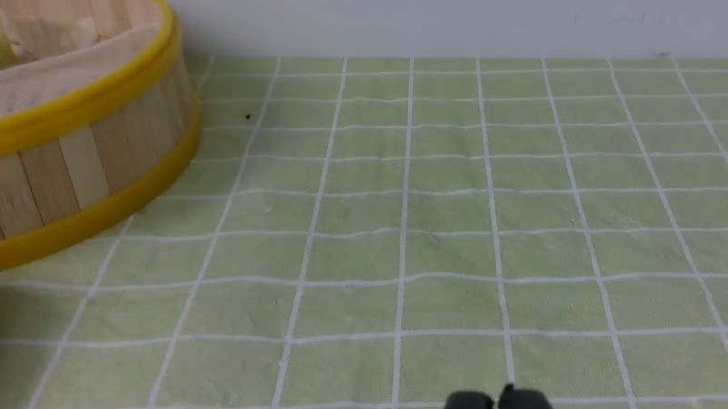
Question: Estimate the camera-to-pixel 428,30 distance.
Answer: approx. 23.7 in

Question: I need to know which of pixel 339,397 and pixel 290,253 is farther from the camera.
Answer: pixel 290,253

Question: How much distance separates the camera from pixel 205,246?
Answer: approx. 16.8 in

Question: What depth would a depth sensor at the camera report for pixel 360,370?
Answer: approx. 13.6 in

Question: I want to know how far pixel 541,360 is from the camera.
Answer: approx. 13.4 in

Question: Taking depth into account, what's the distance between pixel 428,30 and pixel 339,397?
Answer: approx. 13.5 in

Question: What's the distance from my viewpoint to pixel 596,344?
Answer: approx. 13.6 in

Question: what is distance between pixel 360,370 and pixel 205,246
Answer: approx. 4.8 in

